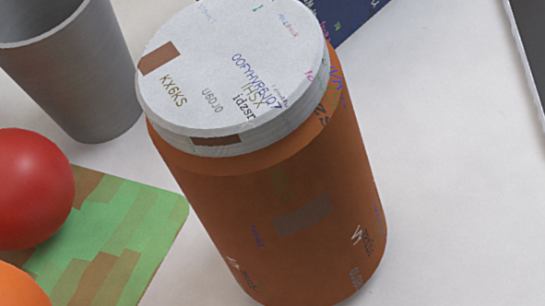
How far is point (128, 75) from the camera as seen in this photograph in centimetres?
46.5

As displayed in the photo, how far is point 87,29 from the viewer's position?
16.55 inches

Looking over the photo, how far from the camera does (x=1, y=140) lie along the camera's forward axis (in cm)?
42.4

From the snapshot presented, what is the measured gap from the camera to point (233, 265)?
37.1cm

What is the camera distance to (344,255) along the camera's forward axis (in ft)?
1.183

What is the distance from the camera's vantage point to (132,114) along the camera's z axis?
479 mm

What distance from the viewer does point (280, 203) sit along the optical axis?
1.047 feet

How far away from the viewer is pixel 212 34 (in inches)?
12.51
